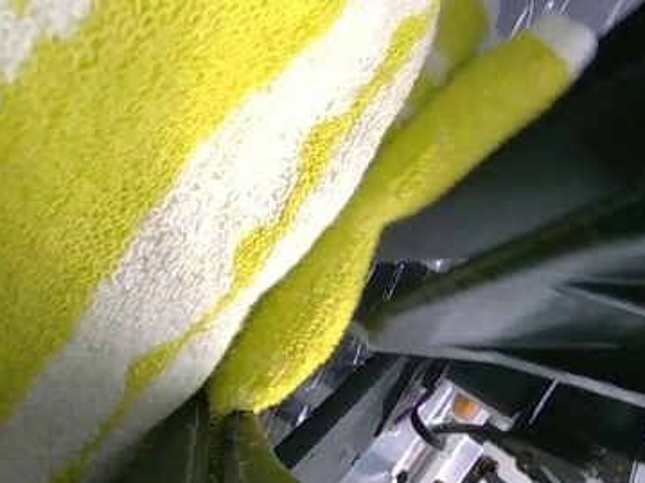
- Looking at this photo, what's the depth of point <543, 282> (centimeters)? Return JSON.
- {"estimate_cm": 13.9}
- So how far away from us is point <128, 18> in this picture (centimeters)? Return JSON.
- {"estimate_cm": 7.1}
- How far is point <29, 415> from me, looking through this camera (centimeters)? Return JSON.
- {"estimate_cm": 8.5}
